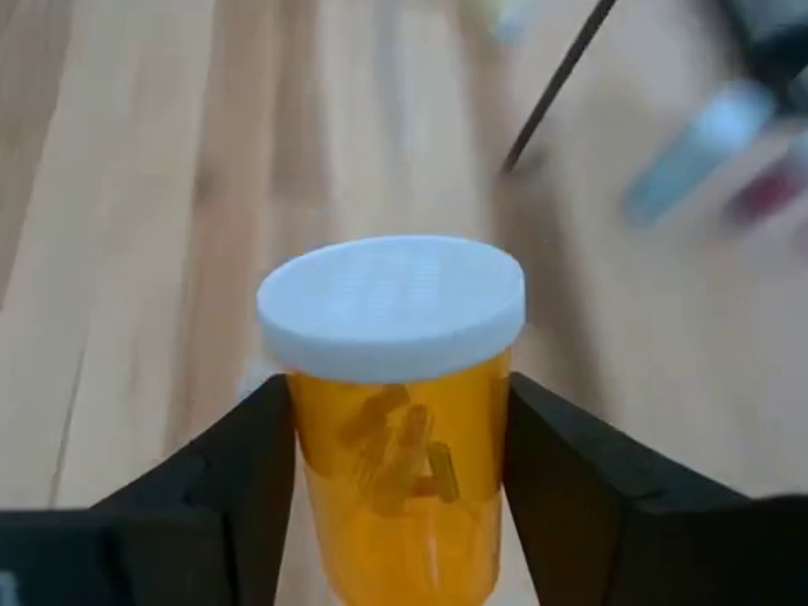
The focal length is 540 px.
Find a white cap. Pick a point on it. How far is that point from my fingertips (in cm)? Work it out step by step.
Where the fingertips would meet: at (389, 398), depth ≈ 10.9 cm
White cap: at (394, 308), depth ≈ 8.0 cm
Ahead = object depth - fingertip depth = 8.0 - 10.9 = -2.9 cm
Right of the fingertips ≈ -0.2 cm
Down from the fingertips ≈ -1.8 cm
Total distance = √(ahead² + right² + down²) = √((-2.9)² + (-0.2)² + (-1.8)²) = 3.4 cm
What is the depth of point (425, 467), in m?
0.08
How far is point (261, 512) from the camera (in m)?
0.08
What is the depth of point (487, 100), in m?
0.38
